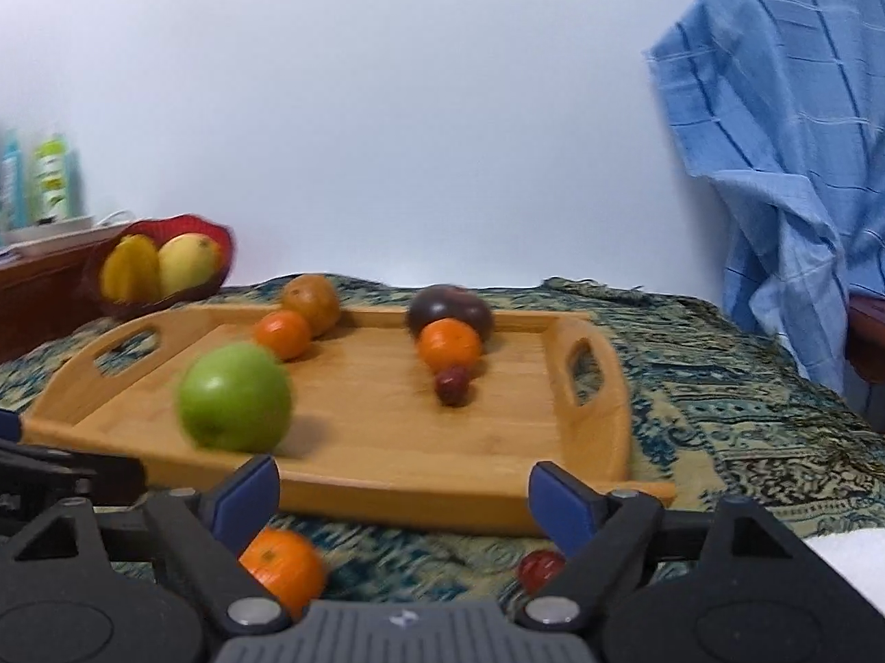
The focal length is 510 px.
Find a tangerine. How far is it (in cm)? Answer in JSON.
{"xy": [447, 342], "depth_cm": 33.1}
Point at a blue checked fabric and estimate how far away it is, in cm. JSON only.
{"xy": [801, 89], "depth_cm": 48.3}
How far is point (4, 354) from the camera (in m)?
0.508
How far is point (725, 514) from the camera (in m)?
0.075
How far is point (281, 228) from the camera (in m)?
0.818
